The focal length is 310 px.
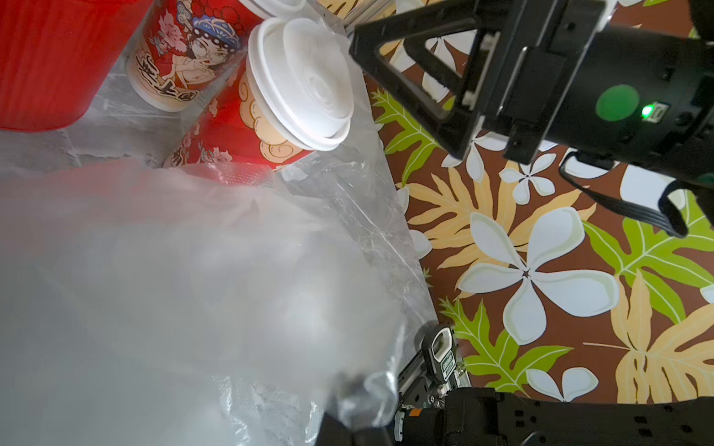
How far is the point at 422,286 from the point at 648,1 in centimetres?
58.0

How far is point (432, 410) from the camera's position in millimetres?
422

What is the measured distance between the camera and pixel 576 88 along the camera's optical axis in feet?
0.476

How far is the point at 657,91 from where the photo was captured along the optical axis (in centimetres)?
13.6

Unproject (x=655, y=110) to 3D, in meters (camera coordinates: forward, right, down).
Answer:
(0.138, 0.131, -0.046)

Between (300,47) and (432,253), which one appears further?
(432,253)

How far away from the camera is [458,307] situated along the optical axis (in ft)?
2.309

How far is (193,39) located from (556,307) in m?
0.680

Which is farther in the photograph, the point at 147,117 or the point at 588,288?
the point at 588,288

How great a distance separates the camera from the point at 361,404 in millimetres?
80

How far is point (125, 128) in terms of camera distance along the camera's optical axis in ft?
0.882

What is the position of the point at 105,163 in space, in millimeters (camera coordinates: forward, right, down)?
(248, -209, -46)

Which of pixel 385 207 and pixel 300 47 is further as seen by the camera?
pixel 385 207

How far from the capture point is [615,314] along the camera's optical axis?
1.787ft

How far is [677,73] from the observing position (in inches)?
5.25

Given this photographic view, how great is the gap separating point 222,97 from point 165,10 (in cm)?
8.7

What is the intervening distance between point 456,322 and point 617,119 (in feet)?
2.071

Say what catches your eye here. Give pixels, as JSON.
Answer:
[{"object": "plastic bag", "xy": [150, 303]}]
